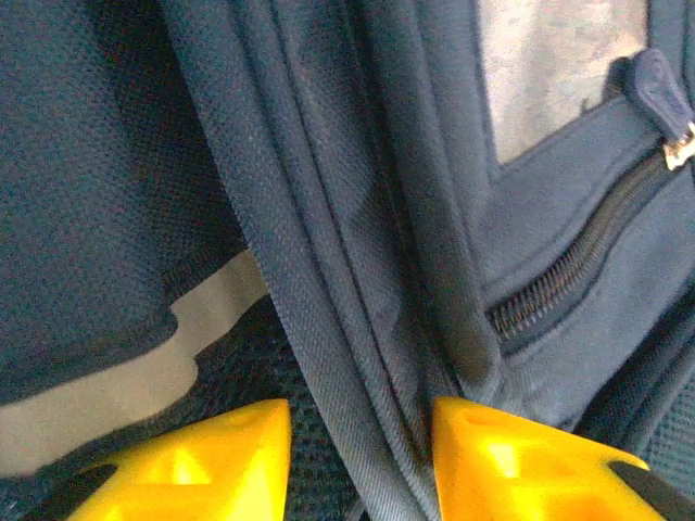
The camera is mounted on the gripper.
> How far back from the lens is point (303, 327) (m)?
0.075m.
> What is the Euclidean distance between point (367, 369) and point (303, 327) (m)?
0.016m.
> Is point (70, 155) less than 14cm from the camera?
Yes.
